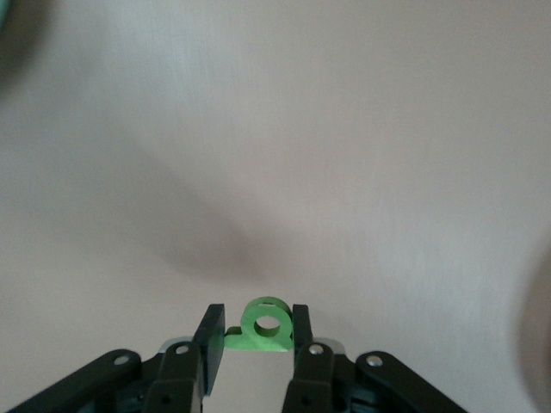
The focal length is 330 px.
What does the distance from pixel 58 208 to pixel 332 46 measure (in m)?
0.192

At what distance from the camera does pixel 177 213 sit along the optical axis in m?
0.203

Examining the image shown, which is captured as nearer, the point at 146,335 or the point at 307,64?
the point at 307,64

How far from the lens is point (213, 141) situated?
198 millimetres

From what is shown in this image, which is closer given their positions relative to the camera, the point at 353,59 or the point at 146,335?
the point at 353,59

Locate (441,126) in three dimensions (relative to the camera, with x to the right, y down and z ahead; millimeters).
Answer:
(95, -49, 194)

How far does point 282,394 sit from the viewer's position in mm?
215

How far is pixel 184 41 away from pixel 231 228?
0.369 ft

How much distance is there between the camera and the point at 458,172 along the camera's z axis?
0.646 ft

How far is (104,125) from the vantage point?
19.8 cm

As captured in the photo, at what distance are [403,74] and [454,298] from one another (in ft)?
0.455

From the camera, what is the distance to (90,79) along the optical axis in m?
0.196

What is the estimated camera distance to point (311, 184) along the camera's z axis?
200 mm

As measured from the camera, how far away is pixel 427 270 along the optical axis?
0.669ft

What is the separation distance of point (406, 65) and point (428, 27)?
2.4 centimetres

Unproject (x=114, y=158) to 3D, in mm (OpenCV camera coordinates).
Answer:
(-99, -31, 200)
